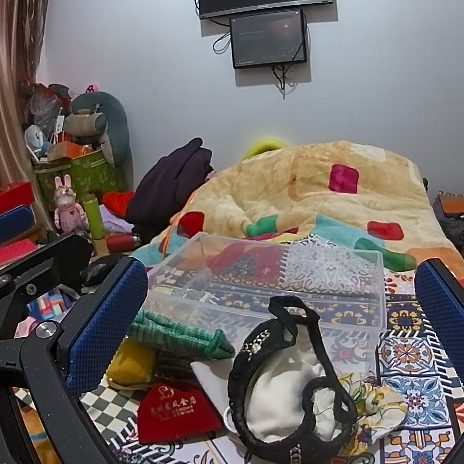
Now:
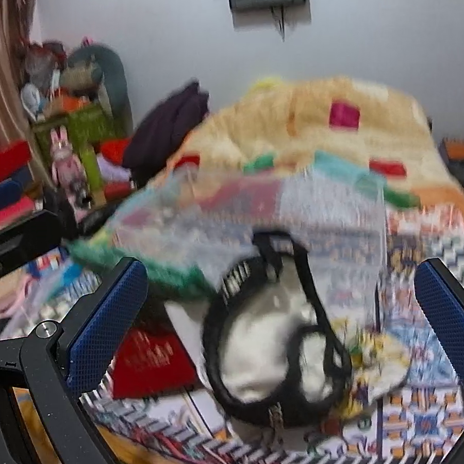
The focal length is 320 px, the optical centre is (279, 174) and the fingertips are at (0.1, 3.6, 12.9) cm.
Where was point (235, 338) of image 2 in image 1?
[257, 392]
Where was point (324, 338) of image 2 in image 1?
[333, 390]
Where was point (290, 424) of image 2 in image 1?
[305, 462]
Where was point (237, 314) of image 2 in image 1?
[259, 372]
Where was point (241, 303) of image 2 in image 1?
[262, 363]
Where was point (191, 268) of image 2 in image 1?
[215, 332]
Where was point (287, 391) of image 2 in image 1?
[304, 434]
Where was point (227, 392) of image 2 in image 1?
[252, 435]
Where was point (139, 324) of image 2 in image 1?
[163, 378]
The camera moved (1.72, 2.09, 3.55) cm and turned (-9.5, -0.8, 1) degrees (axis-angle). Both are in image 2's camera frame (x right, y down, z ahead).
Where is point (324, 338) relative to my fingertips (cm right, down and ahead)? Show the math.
Same point in image 1: (333, 390)
Lens distortion: too large to triangulate
Estimated depth: about 20.5 cm
Right of the camera: about 3.2 cm
Down from the camera: about 11.8 cm
Offset = (right, down, depth) - fingertips = (3.2, 11.8, 20.5) - (0.1, 3.6, 12.9) = (3.1, 8.2, 7.6) cm
Would the fingertips close on that exact spot? no
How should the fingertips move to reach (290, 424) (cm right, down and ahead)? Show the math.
Same point in image 1: (305, 462)
Lens distortion: too large to triangulate
Estimated depth: about 14.2 cm
Right of the camera: about 0.6 cm
Down from the camera: about 14.4 cm
Offset = (right, down, depth) - fingertips = (0.6, 14.4, 14.2) - (0.1, 3.6, 12.9) = (0.5, 10.8, 1.3) cm
Would the fingertips close on that exact spot? no
